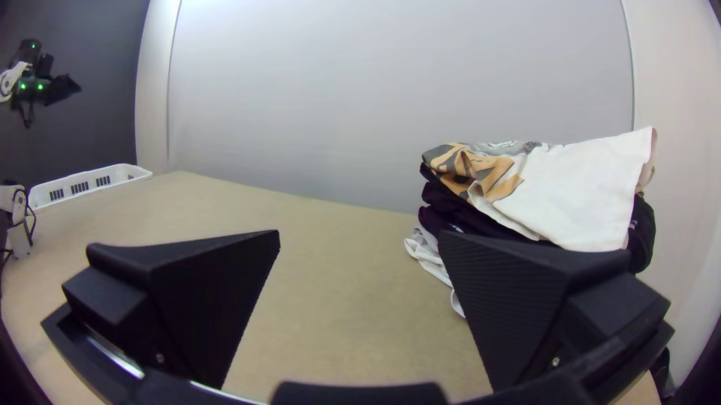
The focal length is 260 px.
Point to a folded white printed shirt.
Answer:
(586,195)

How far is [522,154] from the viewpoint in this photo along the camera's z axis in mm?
301

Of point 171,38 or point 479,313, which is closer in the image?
point 479,313

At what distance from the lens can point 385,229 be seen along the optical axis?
0.484 metres

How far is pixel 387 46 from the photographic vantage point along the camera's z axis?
0.638 metres

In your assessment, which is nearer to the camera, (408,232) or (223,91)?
(408,232)

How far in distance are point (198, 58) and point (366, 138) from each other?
2.778 feet

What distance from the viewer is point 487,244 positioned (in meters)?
0.071

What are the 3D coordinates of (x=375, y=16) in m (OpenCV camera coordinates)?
(0.039, -0.439, 0.631)

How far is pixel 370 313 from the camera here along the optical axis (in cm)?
25.9

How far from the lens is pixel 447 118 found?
0.622m

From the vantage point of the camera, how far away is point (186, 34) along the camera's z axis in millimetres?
900

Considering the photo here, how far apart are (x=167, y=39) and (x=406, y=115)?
1329 millimetres

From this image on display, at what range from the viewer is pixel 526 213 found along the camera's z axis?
8.76 inches

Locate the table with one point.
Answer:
[339,299]

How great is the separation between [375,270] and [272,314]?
0.159 m

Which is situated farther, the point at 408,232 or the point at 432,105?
the point at 432,105

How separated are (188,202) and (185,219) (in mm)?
109

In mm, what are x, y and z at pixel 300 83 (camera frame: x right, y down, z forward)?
(-186, -269, 740)
